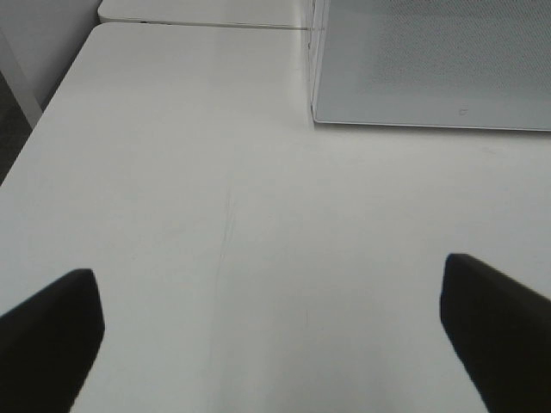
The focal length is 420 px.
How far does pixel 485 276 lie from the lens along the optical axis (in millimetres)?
102

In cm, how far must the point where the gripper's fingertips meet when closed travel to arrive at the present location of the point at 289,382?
24.6

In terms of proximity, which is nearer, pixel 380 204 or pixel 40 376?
pixel 40 376

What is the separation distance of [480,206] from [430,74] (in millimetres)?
150

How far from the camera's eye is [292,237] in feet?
1.393

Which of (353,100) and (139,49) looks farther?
(139,49)

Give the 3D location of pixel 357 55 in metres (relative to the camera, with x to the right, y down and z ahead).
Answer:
(0.087, -0.138, 0.444)

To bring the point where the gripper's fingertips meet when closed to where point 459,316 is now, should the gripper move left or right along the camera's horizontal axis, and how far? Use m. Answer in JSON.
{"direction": "right", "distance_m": 0.049}

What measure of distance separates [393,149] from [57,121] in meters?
0.417

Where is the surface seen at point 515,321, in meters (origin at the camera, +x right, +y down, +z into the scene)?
(0.050, 0.028, 0.090)

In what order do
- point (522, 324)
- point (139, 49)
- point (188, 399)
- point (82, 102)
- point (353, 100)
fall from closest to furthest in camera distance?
point (522, 324) → point (188, 399) → point (353, 100) → point (82, 102) → point (139, 49)

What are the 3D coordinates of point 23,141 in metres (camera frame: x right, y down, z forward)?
(-0.338, -0.062, 0.579)

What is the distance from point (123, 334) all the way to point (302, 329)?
0.151 metres

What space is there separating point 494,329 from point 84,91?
23.34 inches

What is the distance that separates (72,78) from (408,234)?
0.491 metres

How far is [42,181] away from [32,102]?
173 mm

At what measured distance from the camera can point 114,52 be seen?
2.105ft

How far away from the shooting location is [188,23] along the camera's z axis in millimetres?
700

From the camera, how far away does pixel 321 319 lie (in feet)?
1.210

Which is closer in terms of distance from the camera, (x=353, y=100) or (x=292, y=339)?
(x=292, y=339)

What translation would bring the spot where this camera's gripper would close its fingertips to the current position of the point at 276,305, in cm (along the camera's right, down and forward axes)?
(0.3, 7.2, 25.7)

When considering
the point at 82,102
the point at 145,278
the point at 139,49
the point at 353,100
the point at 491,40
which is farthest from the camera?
the point at 139,49

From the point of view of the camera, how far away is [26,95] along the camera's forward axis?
0.576 meters

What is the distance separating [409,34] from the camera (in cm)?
42.6

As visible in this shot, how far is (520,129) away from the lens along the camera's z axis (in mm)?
515

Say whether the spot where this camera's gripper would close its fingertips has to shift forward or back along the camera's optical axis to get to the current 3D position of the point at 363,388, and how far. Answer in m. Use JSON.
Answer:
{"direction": "forward", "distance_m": 0.212}

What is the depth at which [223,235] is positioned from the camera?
42.6cm
